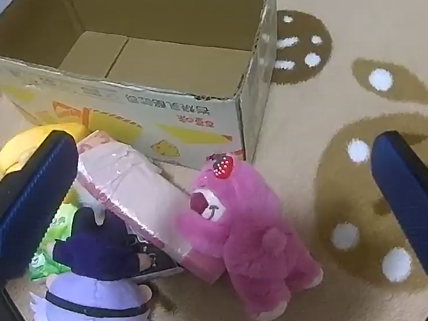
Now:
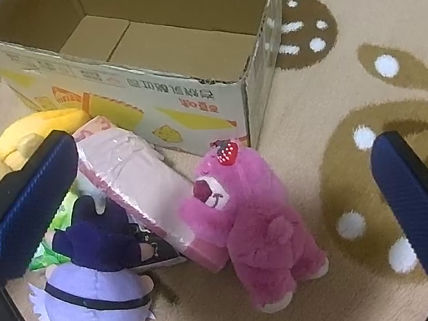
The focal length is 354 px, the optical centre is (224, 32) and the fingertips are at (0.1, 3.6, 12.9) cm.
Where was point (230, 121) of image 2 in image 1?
[225, 136]
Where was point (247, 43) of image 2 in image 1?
[242, 60]
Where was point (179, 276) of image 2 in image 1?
[176, 286]
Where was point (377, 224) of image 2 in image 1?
[369, 236]
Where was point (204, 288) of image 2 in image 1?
[201, 298]
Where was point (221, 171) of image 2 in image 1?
[217, 184]
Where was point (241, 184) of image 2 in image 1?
[236, 196]
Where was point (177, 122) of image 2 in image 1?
[175, 137]
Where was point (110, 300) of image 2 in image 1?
[109, 308]
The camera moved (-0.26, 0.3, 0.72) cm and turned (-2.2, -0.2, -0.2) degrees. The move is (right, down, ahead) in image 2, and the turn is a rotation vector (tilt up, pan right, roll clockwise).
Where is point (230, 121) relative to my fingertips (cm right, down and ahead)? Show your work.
In image 1: (225, 136)
Lens distortion: small
Corrected for the turn = (225, 136) rotated by (2.2, 0.2, 0.2) degrees = (226, 121)
Parallax in x = 226 − 230 = -4 px, too small to triangulate
Depth by eye ≈ 22.6 cm
Right of the camera = (x − centre x) × depth / focal length = (230 − 224) × 22.6 / 354 = 0.4 cm
Down from the camera = (y − centre y) × depth / focal length = (121 − 32) × 22.6 / 354 = 5.7 cm
Offset = (right, down, depth) − fingertips = (0.4, 5.7, 22.6) − (0.1, 3.6, 12.9) = (0.3, 2.1, 9.7) cm
Is that point where the fingertips would close? no
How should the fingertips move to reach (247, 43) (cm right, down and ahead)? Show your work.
In image 1: (242, 60)
Lens distortion: small
Corrected for the turn = (242, 60) rotated by (2.2, 0.2, 0.2) degrees = (243, 46)
Parallax in x = 243 − 247 = -4 px, too small to triangulate
Depth by eye ≈ 35.6 cm
Right of the camera = (x − centre x) × depth / focal length = (247 − 224) × 35.6 / 354 = 2.3 cm
Down from the camera = (y − centre y) × depth / focal length = (43 − 32) × 35.6 / 354 = 1.1 cm
Offset = (right, down, depth) − fingertips = (2.3, 1.1, 35.6) − (0.1, 3.6, 12.9) = (2.2, -2.5, 22.7) cm
Is that point where the fingertips would close? no
